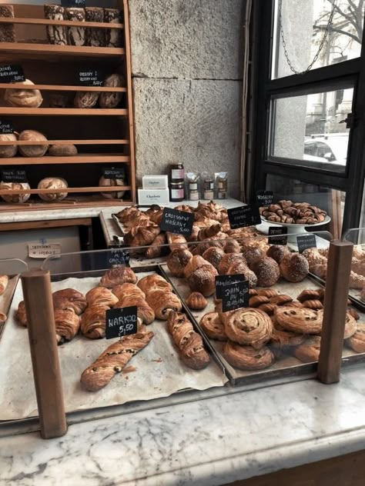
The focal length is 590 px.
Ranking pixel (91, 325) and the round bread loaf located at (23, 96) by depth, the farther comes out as the round bread loaf located at (23, 96).
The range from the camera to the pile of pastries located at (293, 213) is 233cm.
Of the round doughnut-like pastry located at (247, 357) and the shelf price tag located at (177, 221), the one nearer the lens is the round doughnut-like pastry.
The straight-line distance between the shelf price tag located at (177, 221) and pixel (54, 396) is 86cm.
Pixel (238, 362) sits 140cm from the camera.
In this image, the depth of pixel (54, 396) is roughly 126cm.
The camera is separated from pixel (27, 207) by 275cm.
